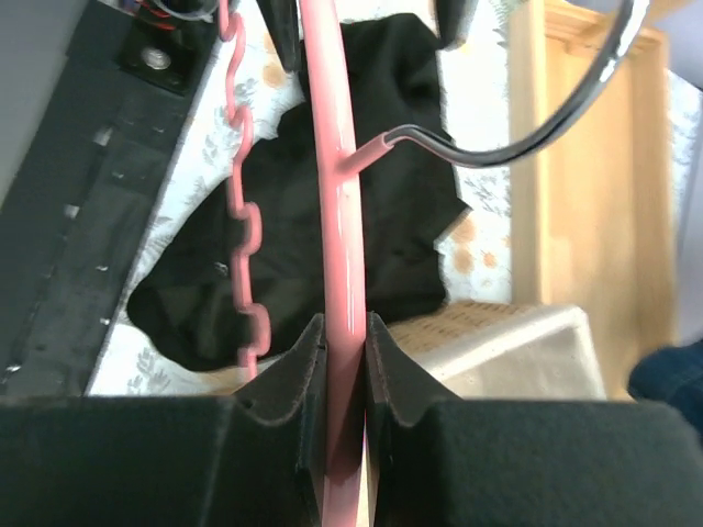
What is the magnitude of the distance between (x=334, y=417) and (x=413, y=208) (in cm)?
27.3

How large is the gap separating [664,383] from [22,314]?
0.561 meters

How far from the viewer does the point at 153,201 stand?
0.428m

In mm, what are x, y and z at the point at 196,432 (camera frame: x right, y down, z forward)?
(-12, 13, 33)

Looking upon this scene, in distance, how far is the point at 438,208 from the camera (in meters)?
0.485

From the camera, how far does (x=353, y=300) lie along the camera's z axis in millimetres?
115

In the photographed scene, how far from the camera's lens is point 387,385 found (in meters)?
0.085

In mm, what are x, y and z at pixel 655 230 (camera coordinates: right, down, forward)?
(430, -54, 604)

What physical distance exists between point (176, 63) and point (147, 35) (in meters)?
0.036

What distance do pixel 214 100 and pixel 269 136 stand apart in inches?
2.61

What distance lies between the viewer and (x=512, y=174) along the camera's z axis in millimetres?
562

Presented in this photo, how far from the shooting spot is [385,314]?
0.471 meters

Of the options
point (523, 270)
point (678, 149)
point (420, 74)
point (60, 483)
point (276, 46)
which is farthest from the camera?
point (678, 149)

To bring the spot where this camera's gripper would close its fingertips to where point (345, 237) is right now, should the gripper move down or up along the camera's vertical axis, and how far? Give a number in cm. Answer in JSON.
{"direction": "up", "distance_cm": 2.7}

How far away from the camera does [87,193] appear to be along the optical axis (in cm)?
40.8

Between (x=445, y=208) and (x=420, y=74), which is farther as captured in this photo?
(x=445, y=208)

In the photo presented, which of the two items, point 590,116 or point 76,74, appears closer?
point 76,74

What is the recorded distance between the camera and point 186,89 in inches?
17.35

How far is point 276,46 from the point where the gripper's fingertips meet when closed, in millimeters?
102

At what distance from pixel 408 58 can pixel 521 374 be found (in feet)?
1.073

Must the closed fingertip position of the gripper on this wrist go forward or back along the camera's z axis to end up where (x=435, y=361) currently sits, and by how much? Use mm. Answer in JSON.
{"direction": "forward", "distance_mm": 174}

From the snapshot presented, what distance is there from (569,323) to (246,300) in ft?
0.903

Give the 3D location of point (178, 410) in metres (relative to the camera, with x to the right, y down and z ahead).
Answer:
(-0.014, 0.011, 0.034)

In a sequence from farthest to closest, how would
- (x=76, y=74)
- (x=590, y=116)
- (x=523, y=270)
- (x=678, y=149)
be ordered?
(x=678, y=149), (x=590, y=116), (x=523, y=270), (x=76, y=74)

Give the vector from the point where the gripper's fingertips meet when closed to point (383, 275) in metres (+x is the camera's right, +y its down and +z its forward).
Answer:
(0.032, -0.013, 0.271)

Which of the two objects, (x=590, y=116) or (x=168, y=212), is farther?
(x=590, y=116)

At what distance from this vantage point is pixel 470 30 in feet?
1.867
